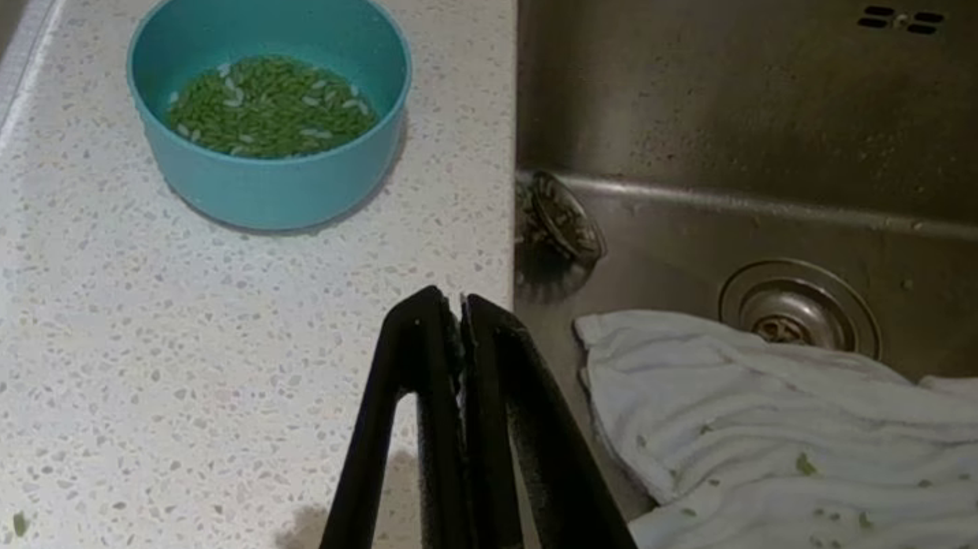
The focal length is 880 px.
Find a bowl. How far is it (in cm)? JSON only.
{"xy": [269, 94], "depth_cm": 37.6}
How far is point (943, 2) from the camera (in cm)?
50.3
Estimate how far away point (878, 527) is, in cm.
50.9
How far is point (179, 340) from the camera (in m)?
0.323
